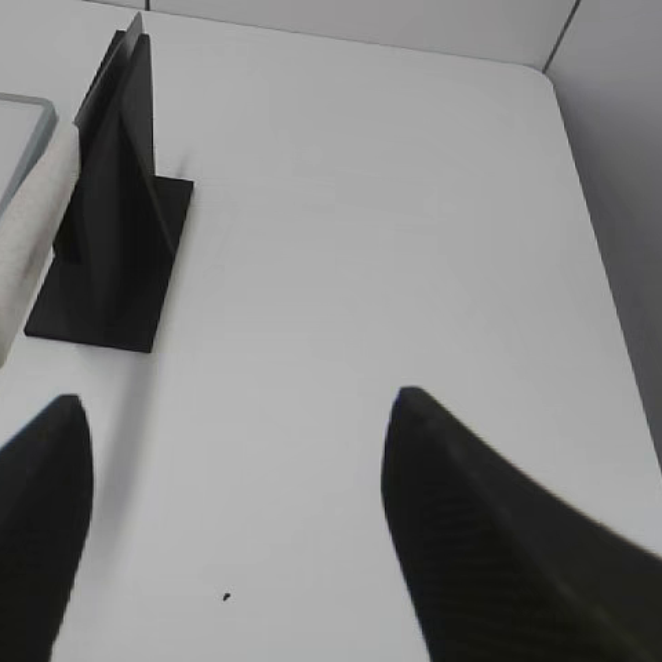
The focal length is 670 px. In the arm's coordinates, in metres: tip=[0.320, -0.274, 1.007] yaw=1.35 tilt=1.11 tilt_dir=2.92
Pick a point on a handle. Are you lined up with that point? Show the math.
Handle: pixel (19, 254)
Spot straight below the gripper: below the picture
Offset right in the picture ~ -0.082 m
Offset up in the picture ~ 0.123 m
Picture right, in the arm's axes = (cos(yaw), sin(yaw)) = (cos(1.35), sin(1.35)) = (0.219, 0.976)
Picture up, in the arm's axes = (-sin(yaw), cos(yaw)) = (-0.976, 0.219)
Move = offset right * picture right + offset up * picture up = -0.082 * (0.219, 0.976) + 0.123 * (-0.976, 0.219) = (-0.138, -0.053) m
New position = tip + move = (0.320, -0.274) + (-0.138, -0.053) = (0.182, -0.327) m
Length of the move = sqrt((-0.138)**2 + (-0.053)**2) = 0.148 m
Lined up (within 0.02 m)? 0.148 >= 0.02, so no
